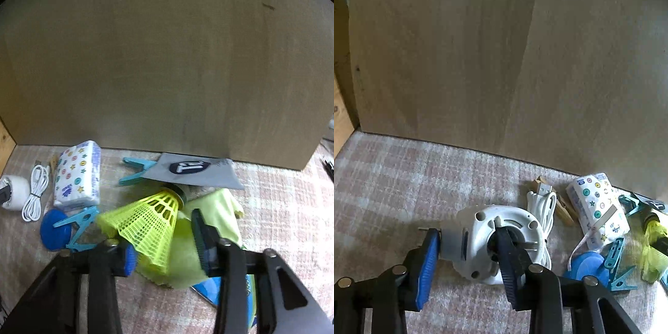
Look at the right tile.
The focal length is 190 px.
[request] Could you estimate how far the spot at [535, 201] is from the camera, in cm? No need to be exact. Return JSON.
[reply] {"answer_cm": 16}
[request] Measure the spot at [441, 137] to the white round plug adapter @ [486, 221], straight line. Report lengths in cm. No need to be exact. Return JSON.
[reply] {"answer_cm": 13}
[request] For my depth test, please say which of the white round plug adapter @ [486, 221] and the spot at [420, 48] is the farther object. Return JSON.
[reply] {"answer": "spot at [420, 48]"}
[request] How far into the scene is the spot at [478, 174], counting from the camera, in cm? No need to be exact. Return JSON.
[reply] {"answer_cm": 20}
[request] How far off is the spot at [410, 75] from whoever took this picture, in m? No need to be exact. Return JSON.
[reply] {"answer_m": 0.16}
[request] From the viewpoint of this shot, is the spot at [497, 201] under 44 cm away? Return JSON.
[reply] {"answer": true}
